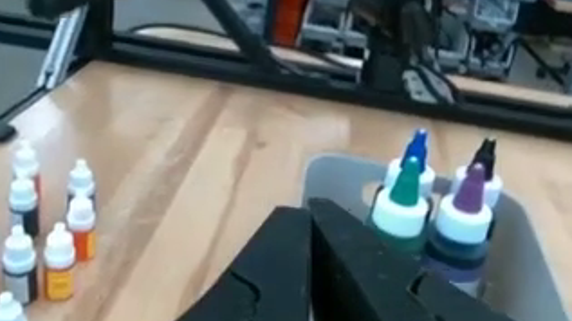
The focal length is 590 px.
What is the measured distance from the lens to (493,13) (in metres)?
2.13

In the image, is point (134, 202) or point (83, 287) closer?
point (83, 287)

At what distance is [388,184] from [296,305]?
0.923ft

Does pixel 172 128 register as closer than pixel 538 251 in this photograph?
No

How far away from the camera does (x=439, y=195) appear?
0.37 m

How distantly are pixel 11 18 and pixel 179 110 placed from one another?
30.1 cm

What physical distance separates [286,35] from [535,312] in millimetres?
2364

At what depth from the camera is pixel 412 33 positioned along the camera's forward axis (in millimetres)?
670

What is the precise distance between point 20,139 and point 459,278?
1.276 ft

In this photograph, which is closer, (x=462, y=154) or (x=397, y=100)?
(x=462, y=154)

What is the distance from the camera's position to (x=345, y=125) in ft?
2.11

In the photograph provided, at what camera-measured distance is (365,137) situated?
62.2cm

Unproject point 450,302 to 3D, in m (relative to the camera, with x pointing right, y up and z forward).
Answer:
(0.019, -0.016, 0.069)

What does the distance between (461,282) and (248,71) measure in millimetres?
439

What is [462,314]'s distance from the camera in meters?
0.07

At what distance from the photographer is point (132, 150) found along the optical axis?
0.52m

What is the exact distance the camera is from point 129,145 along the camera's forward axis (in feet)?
1.74

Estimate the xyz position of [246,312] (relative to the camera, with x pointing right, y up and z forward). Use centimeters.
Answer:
(-0.4, -1.6, 6.5)

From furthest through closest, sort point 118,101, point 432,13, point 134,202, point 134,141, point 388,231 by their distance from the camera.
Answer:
1. point 432,13
2. point 118,101
3. point 134,141
4. point 134,202
5. point 388,231

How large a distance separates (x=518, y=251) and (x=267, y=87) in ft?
1.33

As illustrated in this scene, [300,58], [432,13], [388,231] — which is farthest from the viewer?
[300,58]

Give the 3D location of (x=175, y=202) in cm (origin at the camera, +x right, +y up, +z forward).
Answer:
(-8.8, -3.3, 46.1)

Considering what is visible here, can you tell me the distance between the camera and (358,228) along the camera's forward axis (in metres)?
0.09
